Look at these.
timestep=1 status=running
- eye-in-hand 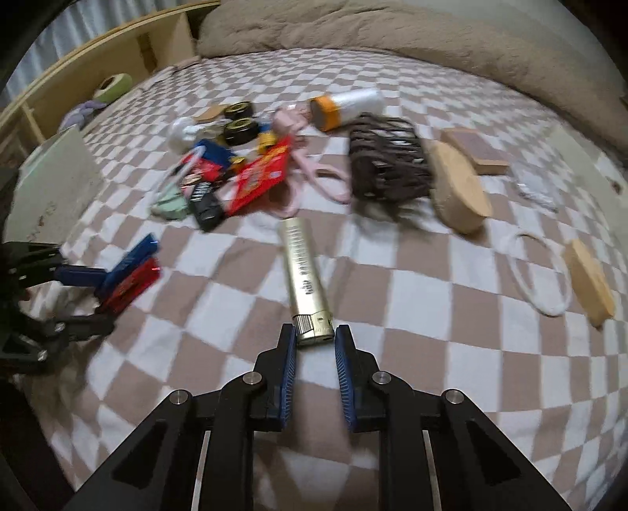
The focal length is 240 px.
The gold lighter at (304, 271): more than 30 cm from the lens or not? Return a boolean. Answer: False
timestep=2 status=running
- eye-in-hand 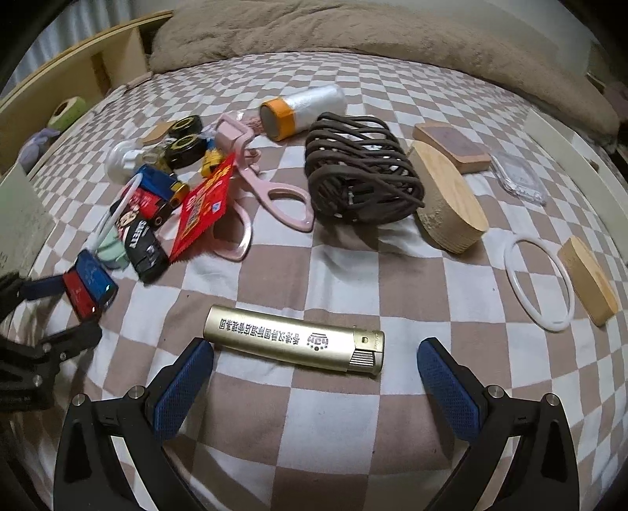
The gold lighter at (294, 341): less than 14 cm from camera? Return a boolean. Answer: True
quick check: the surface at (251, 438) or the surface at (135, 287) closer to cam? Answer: The surface at (251, 438).
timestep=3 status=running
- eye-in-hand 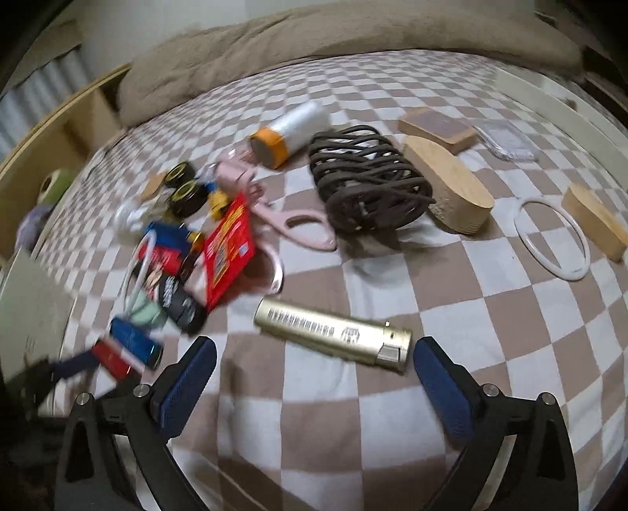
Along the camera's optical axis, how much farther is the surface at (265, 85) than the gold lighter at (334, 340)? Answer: 30.7 cm.
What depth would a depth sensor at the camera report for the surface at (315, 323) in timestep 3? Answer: 11.7 cm.
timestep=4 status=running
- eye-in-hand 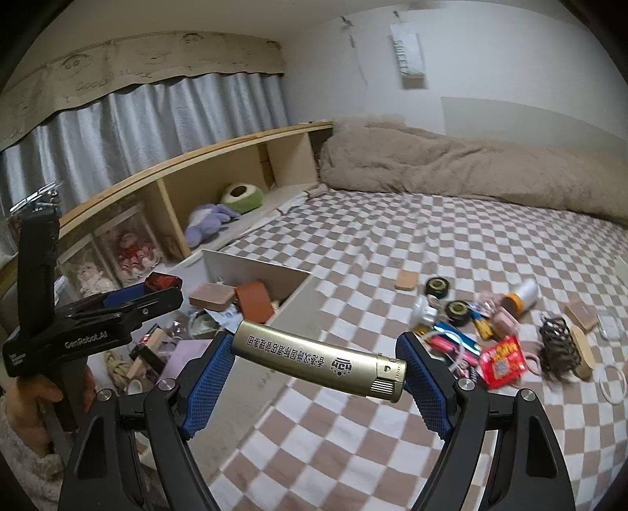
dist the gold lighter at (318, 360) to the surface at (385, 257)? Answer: 48.3 cm.
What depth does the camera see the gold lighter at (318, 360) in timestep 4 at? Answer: 9.5 cm.
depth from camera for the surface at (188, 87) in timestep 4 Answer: 70.4 cm.
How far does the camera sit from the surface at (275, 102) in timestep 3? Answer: 33.2 cm.
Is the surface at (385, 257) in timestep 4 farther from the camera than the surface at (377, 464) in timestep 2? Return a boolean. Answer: True
